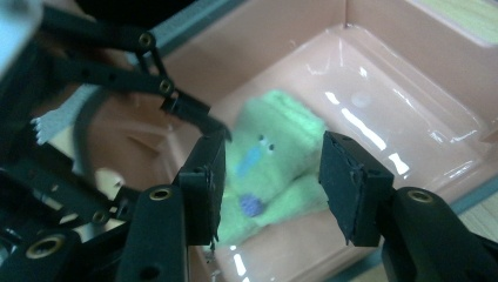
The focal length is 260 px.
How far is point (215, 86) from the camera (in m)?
0.24
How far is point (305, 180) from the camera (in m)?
0.16
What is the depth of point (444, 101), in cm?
19.4
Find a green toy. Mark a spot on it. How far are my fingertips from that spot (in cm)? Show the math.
Where the fingertips would meet: pixel (268, 155), depth ≈ 11.2 cm
Green toy: pixel (274, 190), depth ≈ 16.6 cm
Ahead = object depth - fingertip depth = 16.6 - 11.2 = 5.4 cm
Right of the fingertips ≈ 0.8 cm
Down from the fingertips ≈ 2.6 cm
Distance = √(ahead² + right² + down²) = √(5.4² + 0.8² + 2.6²) = 6.0 cm
